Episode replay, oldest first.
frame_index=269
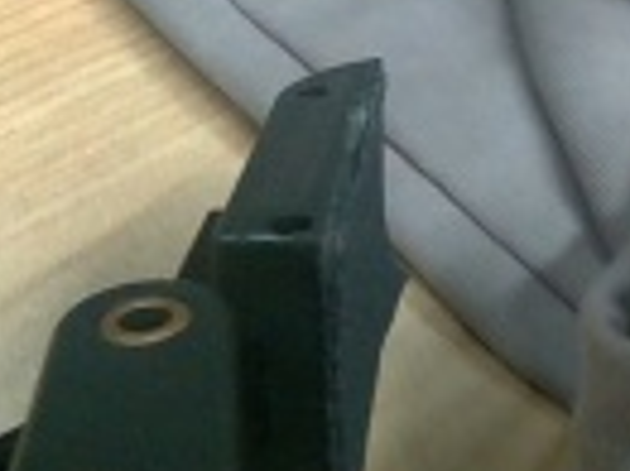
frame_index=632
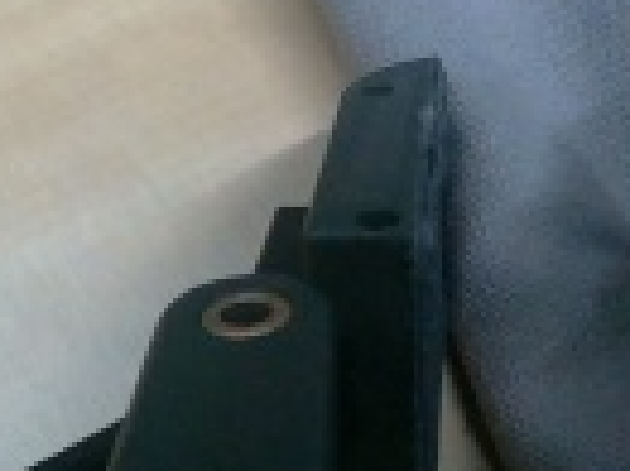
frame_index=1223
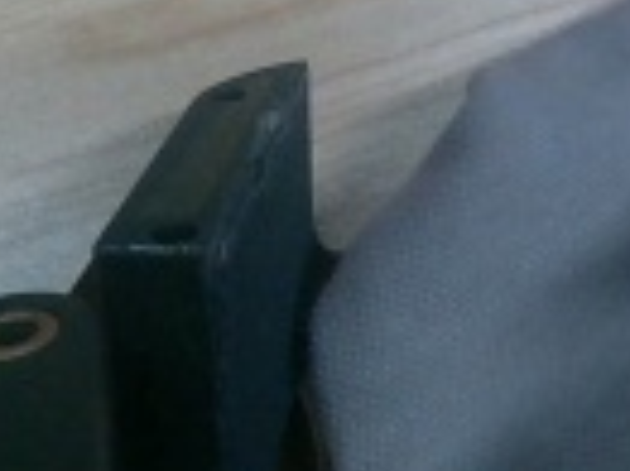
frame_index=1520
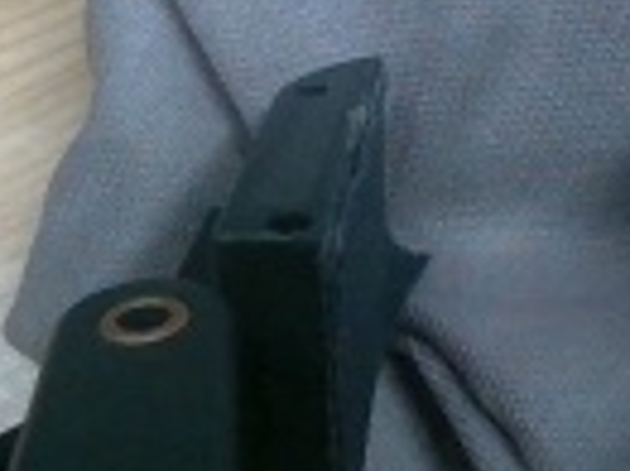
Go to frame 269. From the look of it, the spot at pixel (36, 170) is 13.7 cm from the camera.
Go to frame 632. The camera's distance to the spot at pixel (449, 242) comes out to 9.8 cm.
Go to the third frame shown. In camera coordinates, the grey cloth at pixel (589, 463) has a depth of 8.9 cm.
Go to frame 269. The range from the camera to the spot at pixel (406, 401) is 12.7 cm.
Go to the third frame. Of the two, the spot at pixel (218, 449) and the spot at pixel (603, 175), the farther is the spot at pixel (603, 175).
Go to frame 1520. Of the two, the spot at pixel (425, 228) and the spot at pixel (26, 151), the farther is the spot at pixel (26, 151).
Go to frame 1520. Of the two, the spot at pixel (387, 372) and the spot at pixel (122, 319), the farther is the spot at pixel (387, 372).
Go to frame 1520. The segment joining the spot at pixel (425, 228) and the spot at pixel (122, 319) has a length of 3.5 cm.
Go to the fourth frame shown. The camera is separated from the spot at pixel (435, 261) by 9.6 cm.
